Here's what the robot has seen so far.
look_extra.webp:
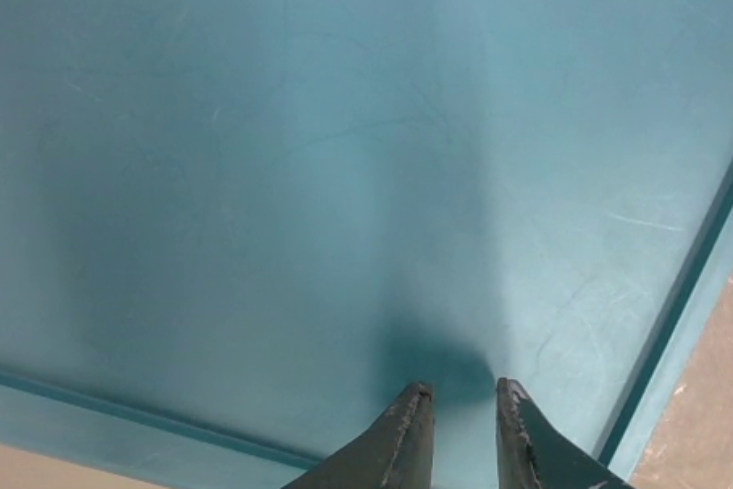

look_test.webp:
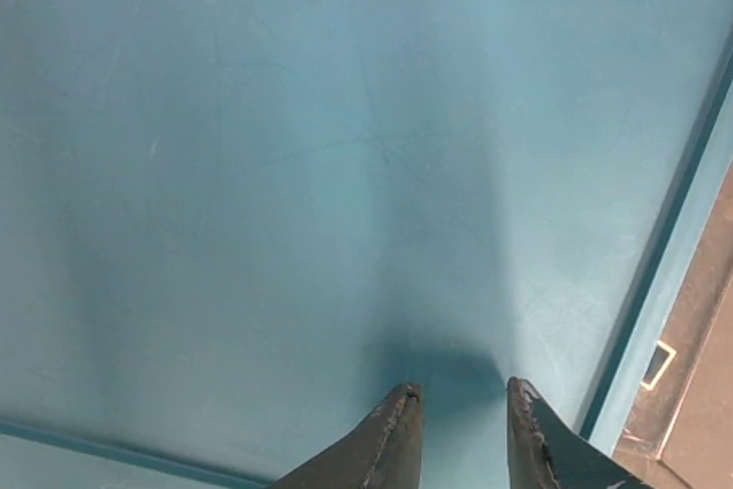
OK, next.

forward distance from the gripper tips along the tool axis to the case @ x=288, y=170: 1.1 inches
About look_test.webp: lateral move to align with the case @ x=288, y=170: left by 1.5 inches
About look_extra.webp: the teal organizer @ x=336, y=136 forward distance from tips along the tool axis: 1.3 inches
